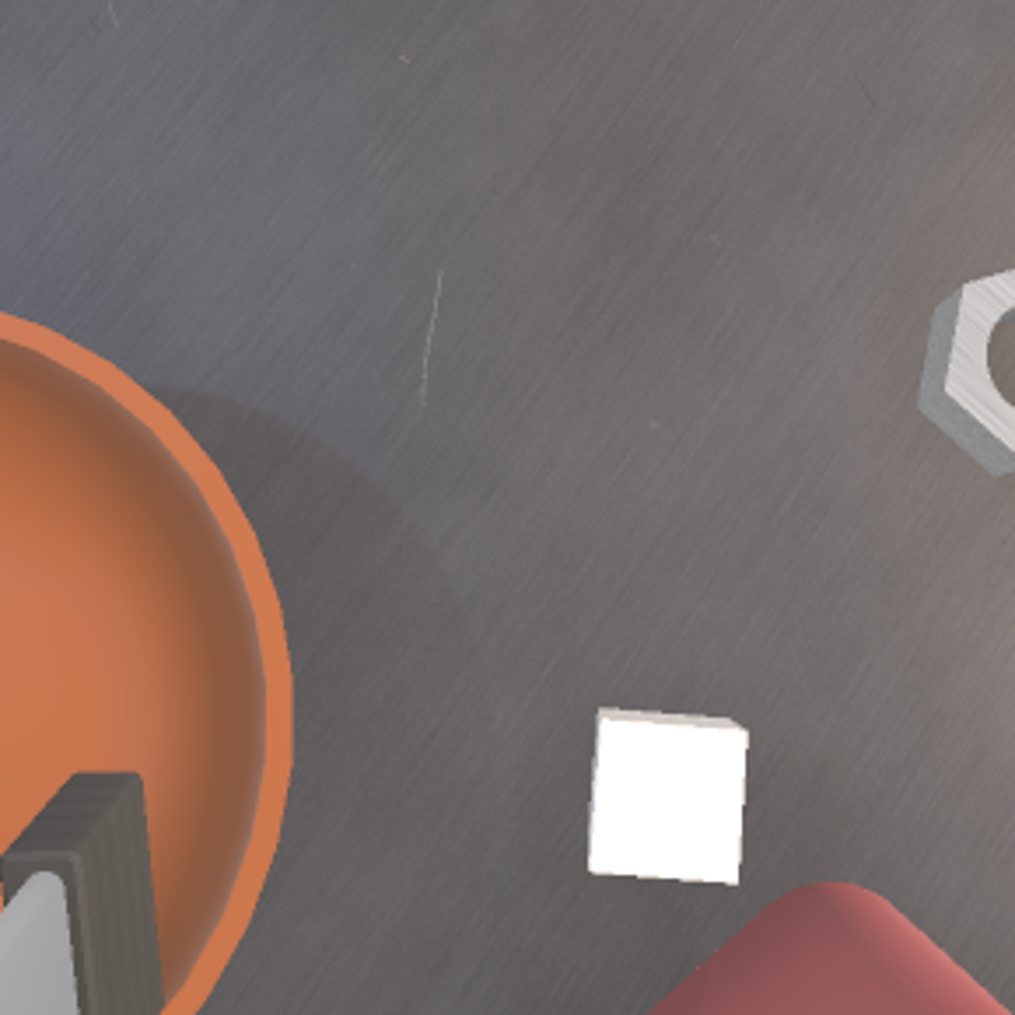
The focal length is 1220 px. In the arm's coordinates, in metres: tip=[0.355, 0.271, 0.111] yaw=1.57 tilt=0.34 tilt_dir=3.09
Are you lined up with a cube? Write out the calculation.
Cube: pixel (666, 796)
Going straight down, the gripper lands at: (675, 818)
Gap right in the image ≈ -0.001 m
Gap up in the image ≈ 0.003 m
Image right, in the arm's axes = (cos(yaw), sin(yaw)) = (cos(1.57), sin(1.57)) = (0.001, 1.000)
Image up, in the arm's axes = (-sin(yaw), cos(yaw)) = (-1.000, 0.001)
Move = gap right · image right + gap up · image up = -0.001 · (0.001, 1.000) + 0.003 · (-1.000, 0.001) = (-0.003, -0.001) m
Target = tip + move = (0.355, 0.271) + (-0.003, -0.001) = (0.352, 0.270) m
Distance to move = √((-0.003)² + (-0.001)²) = 0.003 m
Lined up (within 0.02 m)? 0.003 < 0.02, so yes
